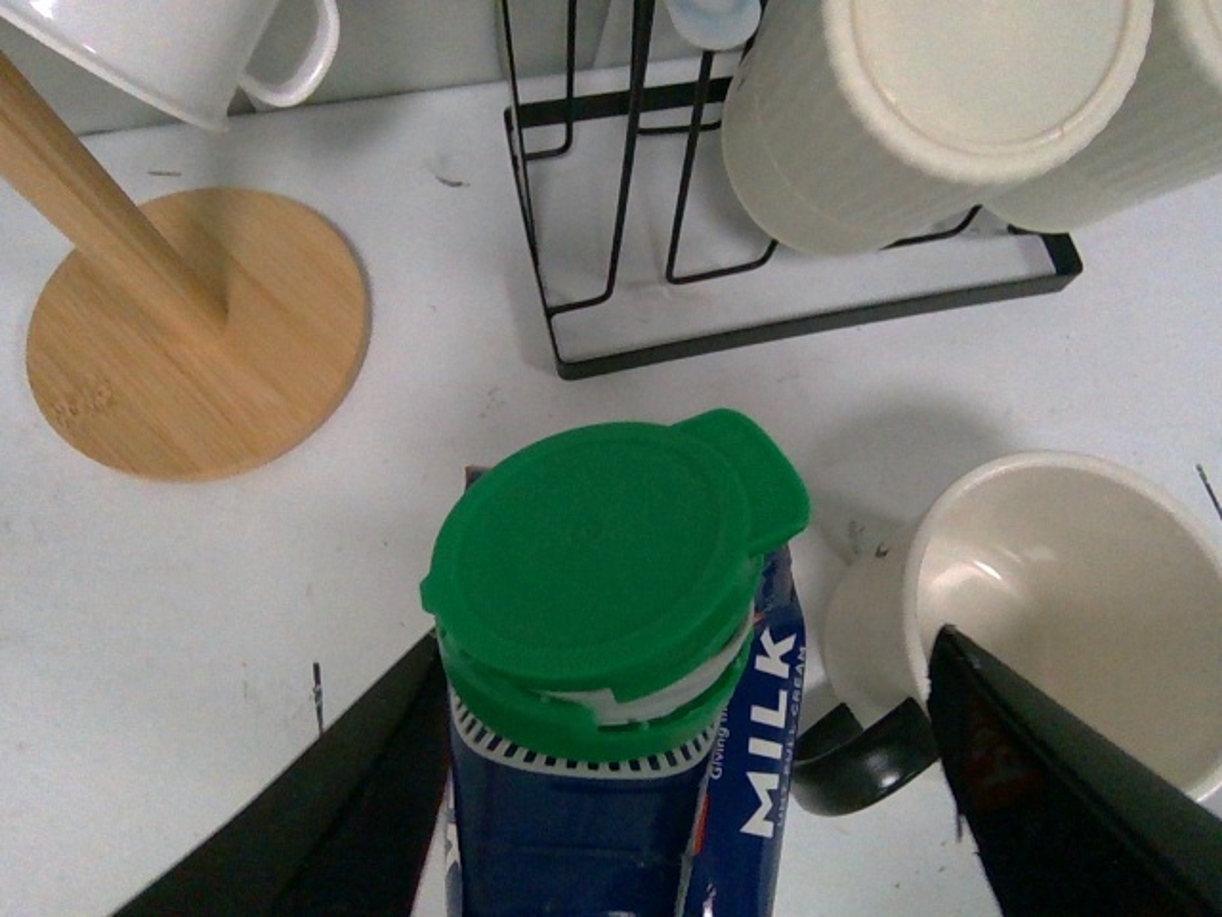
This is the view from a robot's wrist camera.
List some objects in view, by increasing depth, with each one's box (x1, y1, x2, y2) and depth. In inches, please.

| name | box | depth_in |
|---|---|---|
| blue bottle with green cap | [422, 409, 810, 917] | 3.2 |
| blue milk carton | [678, 548, 806, 917] | 5.4 |
| white cup | [722, 0, 1153, 254] | 6.7 |
| white cup | [0, 0, 338, 130] | 7.4 |
| white cup | [989, 0, 1222, 231] | 7.7 |
| white cup | [819, 453, 1222, 800] | 9.6 |
| wooden mug tree | [0, 53, 370, 481] | 10.9 |

